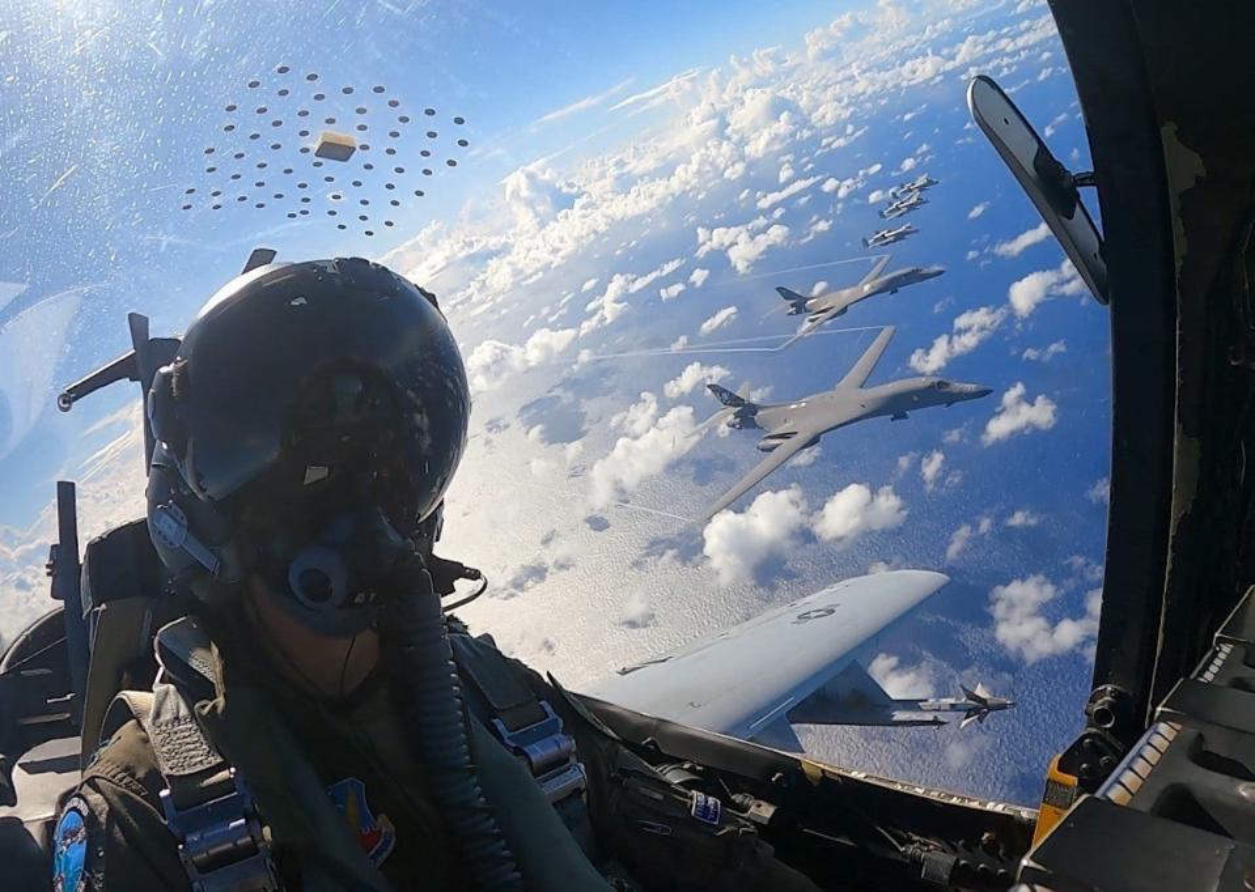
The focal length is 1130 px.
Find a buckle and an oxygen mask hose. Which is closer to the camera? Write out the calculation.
Buckle: pixel (221, 842), depth ≈ 74.7 cm
Oxygen mask hose: pixel (441, 725), depth ≈ 91.0 cm
Comparison: 74.7 < 91.0
Closer to the camera: buckle
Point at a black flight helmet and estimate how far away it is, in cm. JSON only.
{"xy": [305, 436], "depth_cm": 87.2}
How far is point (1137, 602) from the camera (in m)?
0.97
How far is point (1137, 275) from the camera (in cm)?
92.4
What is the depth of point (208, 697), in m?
0.83
